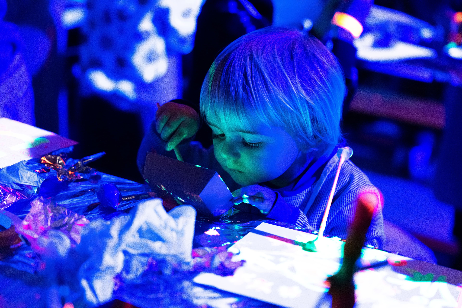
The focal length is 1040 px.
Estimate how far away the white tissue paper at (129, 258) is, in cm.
98.2
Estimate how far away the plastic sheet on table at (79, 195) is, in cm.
110.9
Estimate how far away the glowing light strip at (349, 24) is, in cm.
132.7
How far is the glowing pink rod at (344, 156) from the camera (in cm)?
106.2
